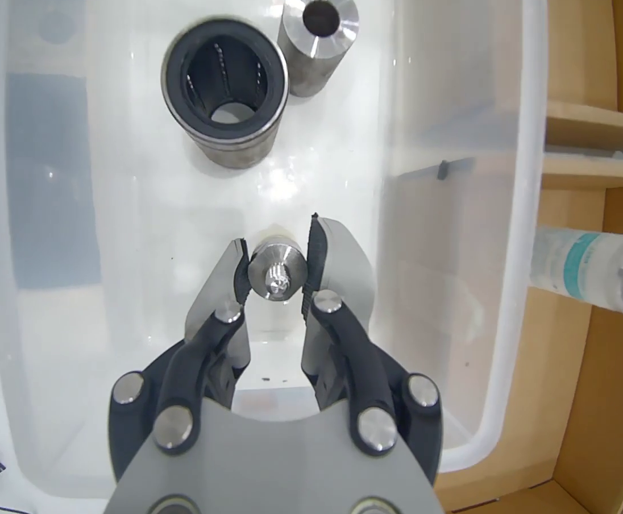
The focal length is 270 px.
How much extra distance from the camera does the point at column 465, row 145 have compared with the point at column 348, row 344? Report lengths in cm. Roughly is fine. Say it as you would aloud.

five centimetres

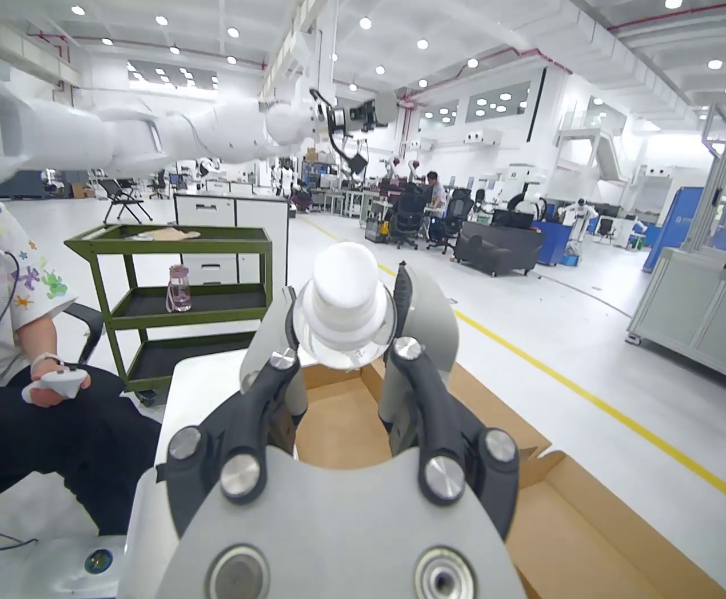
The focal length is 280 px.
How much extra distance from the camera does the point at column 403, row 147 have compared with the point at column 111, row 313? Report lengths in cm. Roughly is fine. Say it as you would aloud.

five hundred twenty-nine centimetres

